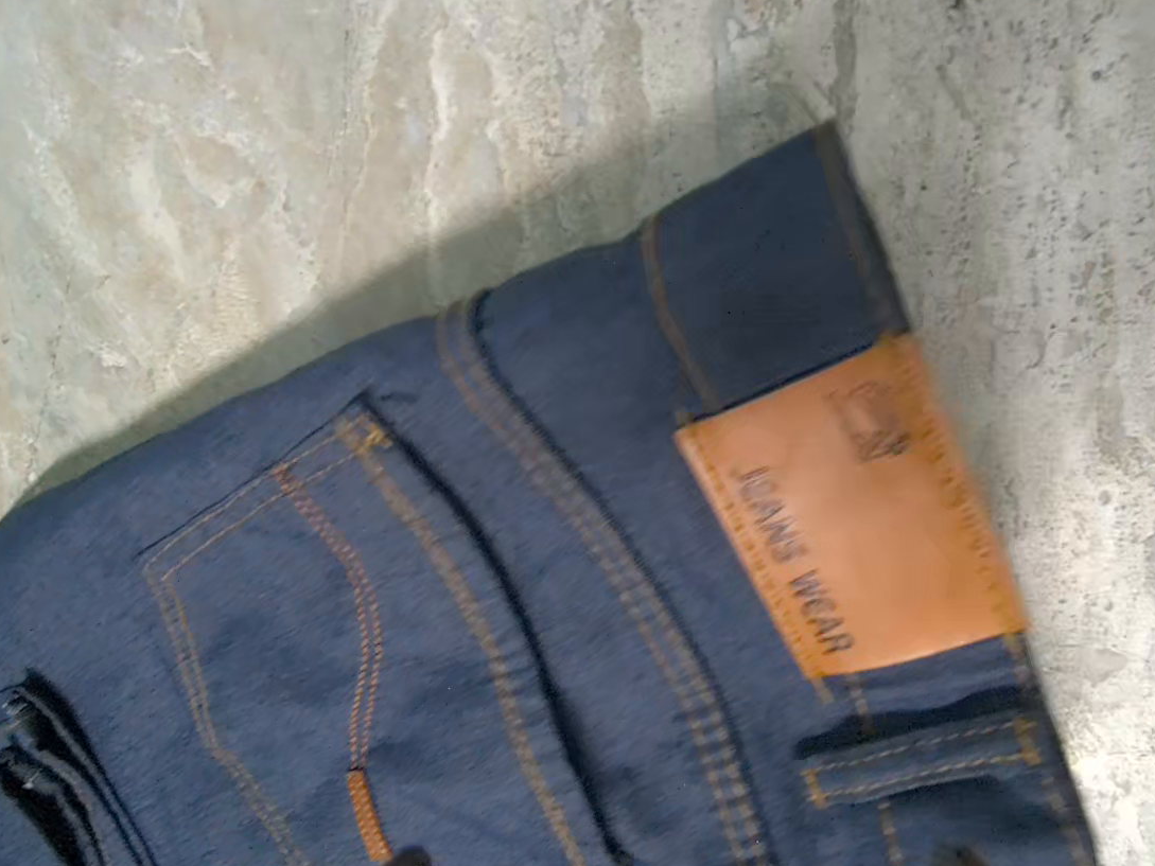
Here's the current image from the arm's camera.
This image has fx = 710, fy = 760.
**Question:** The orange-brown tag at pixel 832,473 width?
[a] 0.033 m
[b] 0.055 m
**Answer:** [b] 0.055 m

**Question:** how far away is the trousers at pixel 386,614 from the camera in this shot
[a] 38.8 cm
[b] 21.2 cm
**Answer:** [b] 21.2 cm

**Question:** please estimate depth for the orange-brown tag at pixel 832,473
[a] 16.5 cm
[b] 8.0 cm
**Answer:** [a] 16.5 cm

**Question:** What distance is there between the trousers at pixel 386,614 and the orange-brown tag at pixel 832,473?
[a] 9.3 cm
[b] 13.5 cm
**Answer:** [b] 13.5 cm

